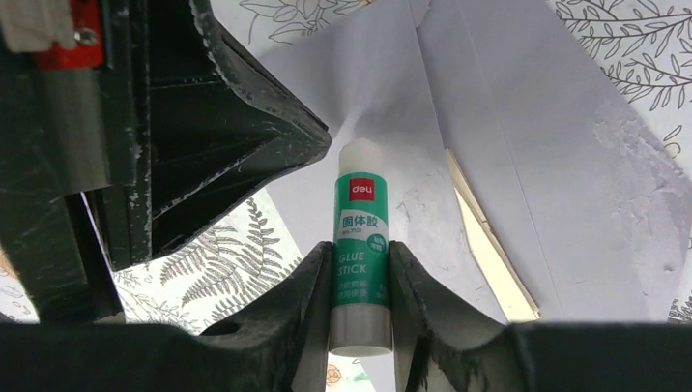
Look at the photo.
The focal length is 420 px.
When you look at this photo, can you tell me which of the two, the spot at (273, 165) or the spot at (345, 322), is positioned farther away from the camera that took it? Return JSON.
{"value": "spot at (273, 165)"}
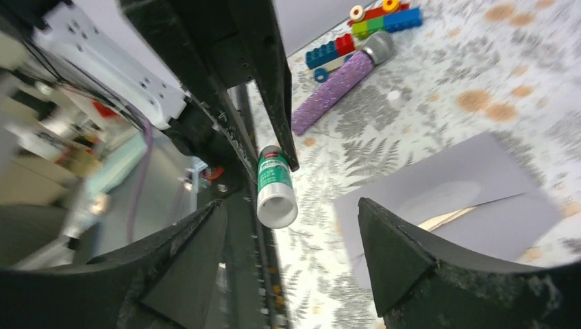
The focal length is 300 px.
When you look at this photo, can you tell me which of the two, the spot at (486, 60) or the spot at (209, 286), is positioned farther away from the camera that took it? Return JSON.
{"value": "spot at (486, 60)"}
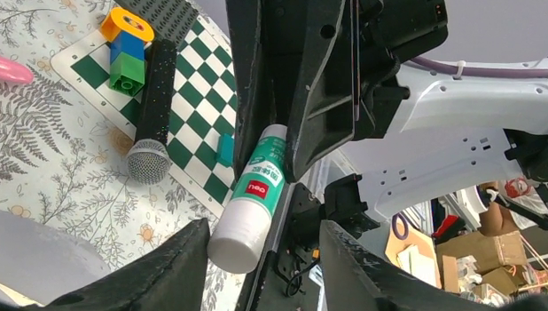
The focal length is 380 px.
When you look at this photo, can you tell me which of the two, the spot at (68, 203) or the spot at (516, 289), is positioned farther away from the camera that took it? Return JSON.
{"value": "spot at (516, 289)"}
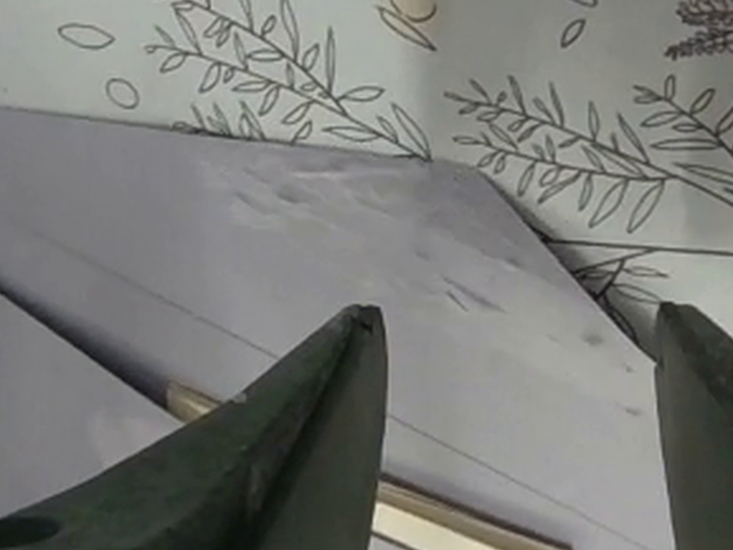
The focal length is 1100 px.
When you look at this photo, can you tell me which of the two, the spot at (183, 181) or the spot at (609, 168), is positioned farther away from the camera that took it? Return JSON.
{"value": "spot at (183, 181)"}
